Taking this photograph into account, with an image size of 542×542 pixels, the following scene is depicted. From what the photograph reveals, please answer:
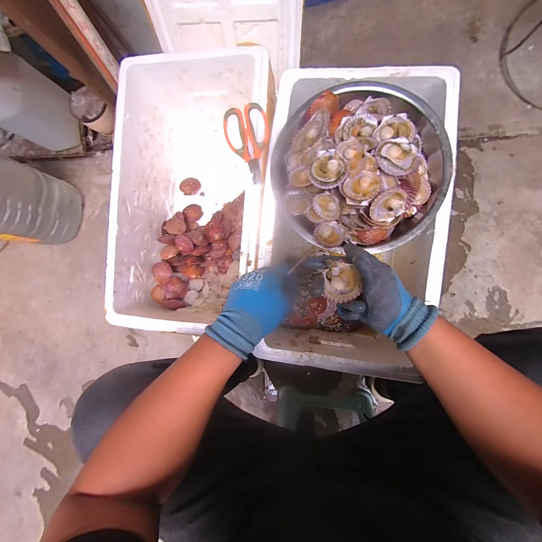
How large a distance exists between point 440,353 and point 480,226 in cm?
69.5

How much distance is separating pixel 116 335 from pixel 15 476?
0.76m

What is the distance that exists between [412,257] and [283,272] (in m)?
0.40

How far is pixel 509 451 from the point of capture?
0.787 feet

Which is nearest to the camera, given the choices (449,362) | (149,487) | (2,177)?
(149,487)

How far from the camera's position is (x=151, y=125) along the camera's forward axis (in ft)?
2.24

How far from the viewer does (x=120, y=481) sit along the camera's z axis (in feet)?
0.75

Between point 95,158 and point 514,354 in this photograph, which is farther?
point 95,158

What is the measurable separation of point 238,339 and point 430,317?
0.786 feet

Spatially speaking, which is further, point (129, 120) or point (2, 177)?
point (2, 177)

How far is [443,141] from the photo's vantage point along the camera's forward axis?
50.4 centimetres

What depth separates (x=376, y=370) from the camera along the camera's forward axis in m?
0.51

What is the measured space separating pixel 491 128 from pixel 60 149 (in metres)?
1.47

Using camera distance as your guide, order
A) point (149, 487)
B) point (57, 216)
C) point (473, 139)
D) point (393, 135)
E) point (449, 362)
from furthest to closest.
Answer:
1. point (57, 216)
2. point (473, 139)
3. point (393, 135)
4. point (449, 362)
5. point (149, 487)

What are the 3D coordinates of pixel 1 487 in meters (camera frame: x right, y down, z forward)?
(-1.121, 0.902, 0.972)

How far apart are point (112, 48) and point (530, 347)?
1265 mm

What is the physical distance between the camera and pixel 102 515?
212 mm

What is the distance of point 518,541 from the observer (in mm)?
282

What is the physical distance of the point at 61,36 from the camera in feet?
1.84

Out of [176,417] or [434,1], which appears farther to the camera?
[434,1]

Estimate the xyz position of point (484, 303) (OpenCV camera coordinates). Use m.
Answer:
(0.663, 0.100, 0.725)

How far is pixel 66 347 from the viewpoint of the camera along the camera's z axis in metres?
0.95

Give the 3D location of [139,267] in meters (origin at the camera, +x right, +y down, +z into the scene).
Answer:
(-0.382, -0.010, 0.679)
